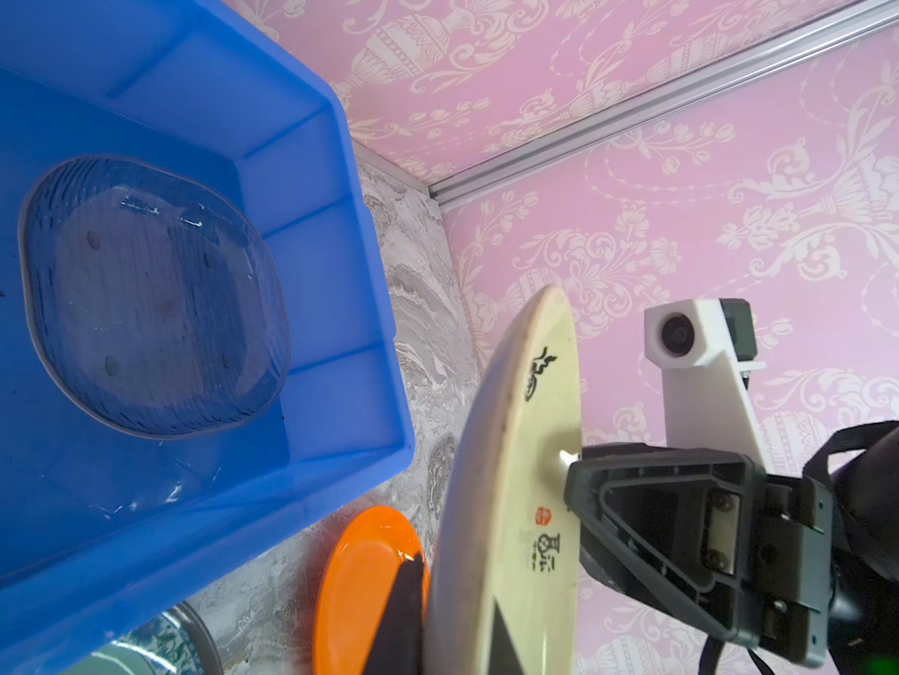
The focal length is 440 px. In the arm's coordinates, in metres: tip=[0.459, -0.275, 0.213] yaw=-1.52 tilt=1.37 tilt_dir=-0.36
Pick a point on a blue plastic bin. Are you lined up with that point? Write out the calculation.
Blue plastic bin: pixel (17, 528)
Going straight down, the gripper lands at: (152, 607)
Offset right in the image ≈ -0.007 m
Offset up in the image ≈ 0.028 m
Image right, in the arm's axes = (cos(yaw), sin(yaw)) = (cos(-1.52), sin(-1.52)) = (0.051, -0.999)
Image up, in the arm's axes = (-sin(yaw), cos(yaw)) = (0.999, 0.051)
Move = offset right * image right + offset up * image up = -0.007 * (0.051, -0.999) + 0.028 * (0.999, 0.051) = (0.028, 0.008) m
Goal = tip + move = (0.459, -0.275) + (0.028, 0.008) = (0.487, -0.267) m
Length of the move = sqrt(0.028^2 + 0.008^2) = 0.029 m
Lined up (within 0.02 m)? 0.029 >= 0.02, so no
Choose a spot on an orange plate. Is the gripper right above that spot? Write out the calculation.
Orange plate: pixel (376, 545)
Going straight down, the gripper lands at: (152, 607)
Offset right in the image ≈ 0.230 m
Offset up in the image ≈ 0.068 m
Image right, in the arm's axes = (cos(yaw), sin(yaw)) = (cos(-1.52), sin(-1.52)) = (0.051, -0.999)
Image up, in the arm's axes = (-sin(yaw), cos(yaw)) = (0.999, 0.051)
Move = offset right * image right + offset up * image up = 0.230 * (0.051, -0.999) + 0.068 * (0.999, 0.051) = (0.080, -0.226) m
Goal = tip + move = (0.459, -0.275) + (0.080, -0.226) = (0.539, -0.501) m
Length of the move = sqrt(0.080^2 + (-0.226)^2) = 0.240 m
Lined up (within 0.02 m)? 0.240 >= 0.02, so no
